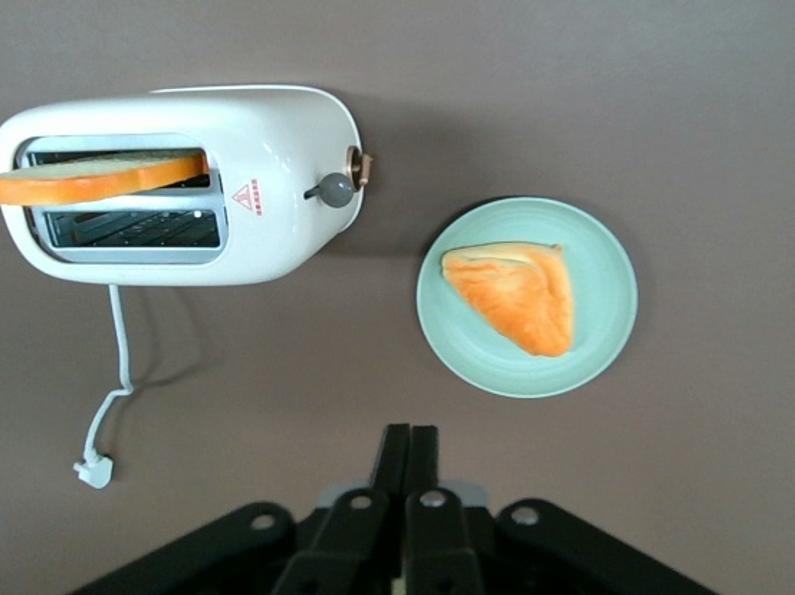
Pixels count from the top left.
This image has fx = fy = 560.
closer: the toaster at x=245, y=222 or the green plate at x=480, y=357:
The toaster.
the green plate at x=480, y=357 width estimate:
20.2cm.
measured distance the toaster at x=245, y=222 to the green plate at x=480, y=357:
27.5cm.
